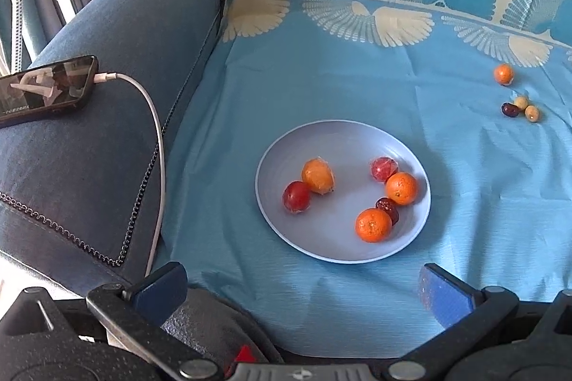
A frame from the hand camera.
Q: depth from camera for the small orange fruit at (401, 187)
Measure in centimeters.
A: 38.5 cm
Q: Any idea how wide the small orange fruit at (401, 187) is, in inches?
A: 1.4 in
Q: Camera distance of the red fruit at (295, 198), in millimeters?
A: 378 mm
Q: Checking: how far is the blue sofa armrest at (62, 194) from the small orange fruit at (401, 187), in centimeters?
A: 33.8 cm
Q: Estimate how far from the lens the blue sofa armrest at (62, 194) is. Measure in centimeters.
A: 24.5 cm
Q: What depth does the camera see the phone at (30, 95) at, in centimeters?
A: 26.4 cm
